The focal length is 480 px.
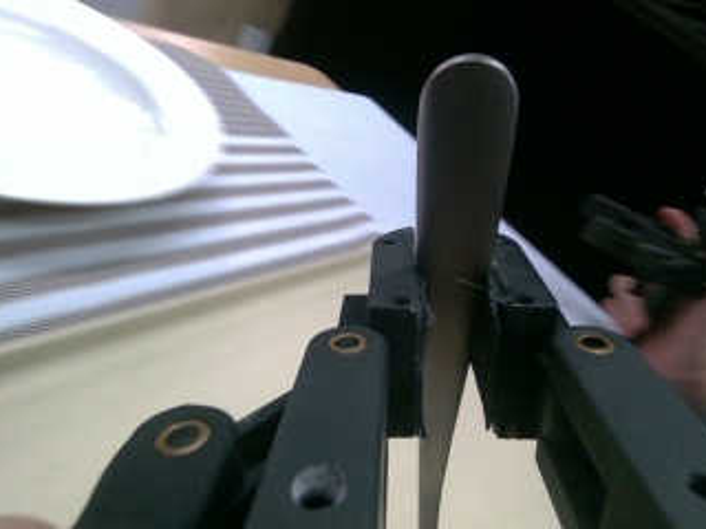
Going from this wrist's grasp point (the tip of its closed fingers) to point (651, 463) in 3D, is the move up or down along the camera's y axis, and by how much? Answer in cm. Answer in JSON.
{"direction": "down", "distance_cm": 1.9}

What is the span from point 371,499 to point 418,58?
56.26 inches

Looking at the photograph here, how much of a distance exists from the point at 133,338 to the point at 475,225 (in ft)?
0.55

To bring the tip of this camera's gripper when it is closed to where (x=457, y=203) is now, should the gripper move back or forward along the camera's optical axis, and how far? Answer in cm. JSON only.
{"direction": "back", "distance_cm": 2.7}

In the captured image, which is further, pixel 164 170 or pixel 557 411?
pixel 164 170

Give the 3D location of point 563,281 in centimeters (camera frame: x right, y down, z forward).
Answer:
(23.9, 1.9, 52.5)

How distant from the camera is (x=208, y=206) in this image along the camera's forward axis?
1.001ft

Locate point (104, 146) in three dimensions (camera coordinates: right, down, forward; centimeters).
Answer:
(-14.1, -6.7, 28.5)

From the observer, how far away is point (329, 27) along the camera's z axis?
1482mm

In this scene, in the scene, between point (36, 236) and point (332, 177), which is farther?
point (332, 177)

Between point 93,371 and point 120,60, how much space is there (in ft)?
0.73

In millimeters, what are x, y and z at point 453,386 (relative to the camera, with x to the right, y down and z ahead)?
(22, 26, 101)

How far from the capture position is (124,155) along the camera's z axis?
10.99 inches

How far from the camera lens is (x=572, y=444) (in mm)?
70

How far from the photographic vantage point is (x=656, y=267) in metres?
0.37

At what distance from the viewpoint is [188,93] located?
32.2cm

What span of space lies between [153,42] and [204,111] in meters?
0.18

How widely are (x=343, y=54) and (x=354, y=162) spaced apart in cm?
113.3

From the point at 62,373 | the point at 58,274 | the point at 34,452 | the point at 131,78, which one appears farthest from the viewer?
the point at 131,78

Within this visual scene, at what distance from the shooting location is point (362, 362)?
68mm

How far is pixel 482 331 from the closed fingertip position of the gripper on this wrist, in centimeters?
2.4

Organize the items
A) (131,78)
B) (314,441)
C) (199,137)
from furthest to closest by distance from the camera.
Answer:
(131,78) > (199,137) > (314,441)

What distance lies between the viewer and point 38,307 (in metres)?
0.20

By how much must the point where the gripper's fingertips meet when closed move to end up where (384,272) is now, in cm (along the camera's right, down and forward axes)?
(-1.3, -0.1, -1.8)

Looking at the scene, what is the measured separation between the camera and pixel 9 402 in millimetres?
168

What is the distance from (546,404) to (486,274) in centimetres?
2.6

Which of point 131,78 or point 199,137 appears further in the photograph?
point 131,78
